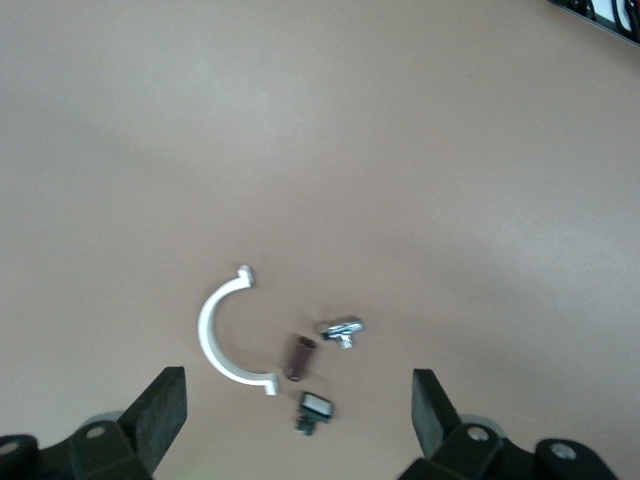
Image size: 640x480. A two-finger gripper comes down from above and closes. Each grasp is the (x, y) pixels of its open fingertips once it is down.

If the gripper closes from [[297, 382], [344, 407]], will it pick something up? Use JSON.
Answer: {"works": false, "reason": "slips"}

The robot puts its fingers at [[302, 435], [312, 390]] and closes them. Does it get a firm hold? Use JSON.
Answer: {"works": true}

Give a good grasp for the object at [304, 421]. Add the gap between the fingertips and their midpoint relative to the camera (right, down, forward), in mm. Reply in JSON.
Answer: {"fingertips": [[286, 399], [339, 423]], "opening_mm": 89, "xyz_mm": [-16, 258, 596]}

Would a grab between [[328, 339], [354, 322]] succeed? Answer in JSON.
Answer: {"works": false, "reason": "finger_hits_object"}

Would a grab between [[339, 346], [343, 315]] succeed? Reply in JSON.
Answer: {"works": true}

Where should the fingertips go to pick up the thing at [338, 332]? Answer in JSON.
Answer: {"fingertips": [[339, 314], [344, 350]]}

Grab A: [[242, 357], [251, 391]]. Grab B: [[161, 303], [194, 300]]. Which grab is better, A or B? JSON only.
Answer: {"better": "A", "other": "misses"}

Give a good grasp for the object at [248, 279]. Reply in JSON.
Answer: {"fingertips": [[195, 340], [223, 335]]}

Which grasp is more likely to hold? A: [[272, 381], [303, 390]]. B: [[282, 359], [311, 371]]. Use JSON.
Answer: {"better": "B", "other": "misses"}

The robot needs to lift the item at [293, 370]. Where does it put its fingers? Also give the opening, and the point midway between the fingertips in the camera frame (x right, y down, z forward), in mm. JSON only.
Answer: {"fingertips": [[286, 350], [313, 362]], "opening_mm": 45, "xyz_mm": [-35, 170, 584]}

